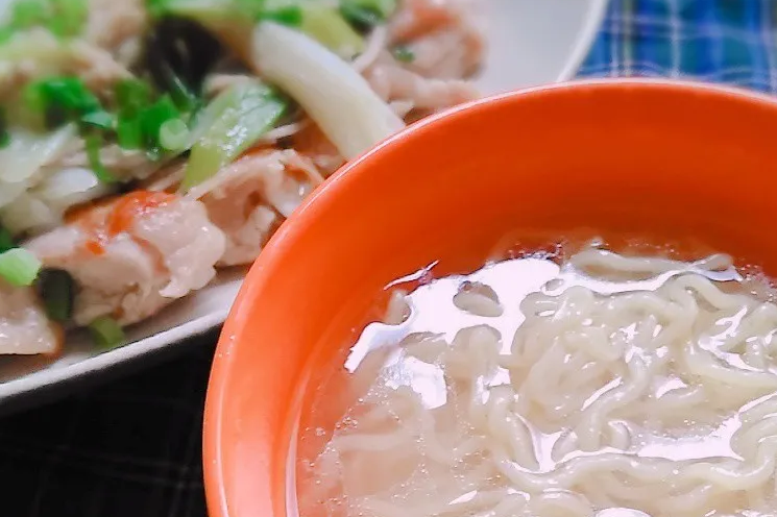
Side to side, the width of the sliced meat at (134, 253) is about three centimetres.
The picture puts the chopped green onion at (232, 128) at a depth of thirty-nine centimetres.
